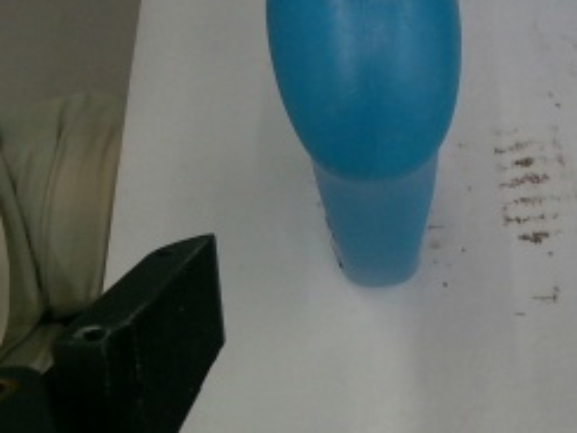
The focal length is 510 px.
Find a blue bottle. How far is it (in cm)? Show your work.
Location: (366, 38)
Edge pixels: (290, 120), (451, 120)
Size in pixels = 451 - 290 = 161 px
True size ≈ 4.4 cm
Depth = focal length * true size / size in pixels = 510 * 4.4 / 161 = 13.9 cm
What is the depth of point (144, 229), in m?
0.295
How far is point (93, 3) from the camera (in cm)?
117.5
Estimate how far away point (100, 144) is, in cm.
45.3
